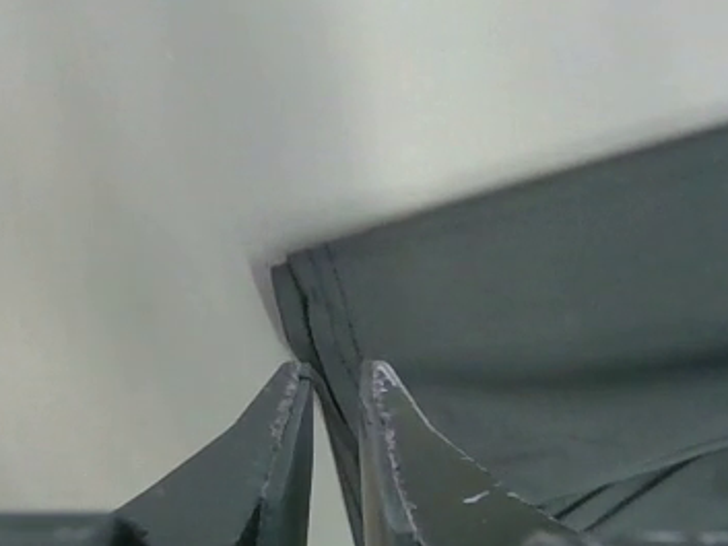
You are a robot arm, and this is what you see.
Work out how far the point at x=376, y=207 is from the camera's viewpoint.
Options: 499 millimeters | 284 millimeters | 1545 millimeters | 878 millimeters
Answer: 284 millimeters
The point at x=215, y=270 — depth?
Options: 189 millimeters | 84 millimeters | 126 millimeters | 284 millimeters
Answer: 284 millimeters
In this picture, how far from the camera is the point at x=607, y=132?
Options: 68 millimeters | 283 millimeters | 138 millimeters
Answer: 283 millimeters
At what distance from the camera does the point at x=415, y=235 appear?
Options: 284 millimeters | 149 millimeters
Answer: 284 millimeters
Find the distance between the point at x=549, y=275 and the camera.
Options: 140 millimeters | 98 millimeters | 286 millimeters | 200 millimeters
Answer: 286 millimeters
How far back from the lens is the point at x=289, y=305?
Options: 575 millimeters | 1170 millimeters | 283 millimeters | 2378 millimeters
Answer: 283 millimeters
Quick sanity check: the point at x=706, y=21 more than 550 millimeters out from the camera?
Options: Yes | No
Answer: No
